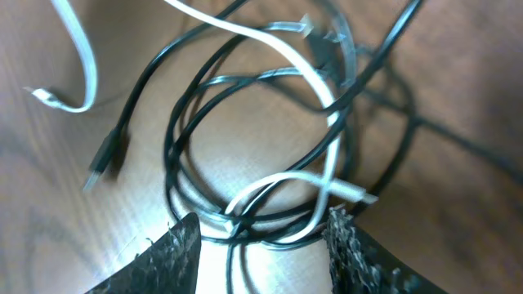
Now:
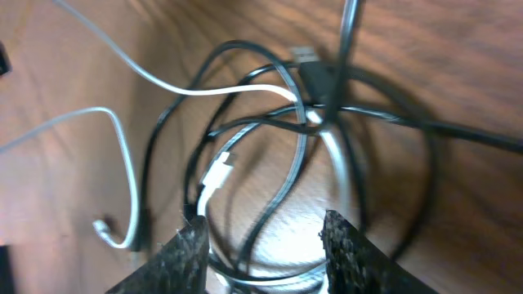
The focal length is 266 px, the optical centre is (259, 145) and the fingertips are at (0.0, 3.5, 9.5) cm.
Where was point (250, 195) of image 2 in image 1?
[231, 138]
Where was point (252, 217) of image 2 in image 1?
[228, 157]
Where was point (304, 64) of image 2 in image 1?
[311, 36]
